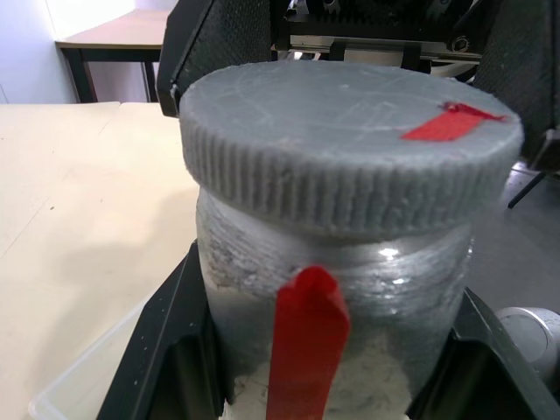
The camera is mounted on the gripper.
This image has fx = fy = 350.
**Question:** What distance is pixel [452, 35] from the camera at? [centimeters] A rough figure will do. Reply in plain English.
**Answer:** 9 cm, roughly.

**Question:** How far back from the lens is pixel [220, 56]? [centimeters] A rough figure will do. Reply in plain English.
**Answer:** Approximately 7 cm.

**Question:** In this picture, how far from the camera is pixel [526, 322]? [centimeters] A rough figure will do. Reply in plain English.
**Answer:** 35 cm from the camera.

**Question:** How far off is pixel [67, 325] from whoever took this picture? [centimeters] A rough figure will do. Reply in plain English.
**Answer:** That's 26 cm.

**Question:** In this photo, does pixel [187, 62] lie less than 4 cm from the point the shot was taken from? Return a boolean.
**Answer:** false

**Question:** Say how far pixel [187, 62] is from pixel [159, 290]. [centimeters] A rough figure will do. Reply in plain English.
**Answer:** Roughly 4 cm in a straight line.

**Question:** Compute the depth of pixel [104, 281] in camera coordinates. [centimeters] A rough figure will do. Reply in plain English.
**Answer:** Depth: 30 cm.

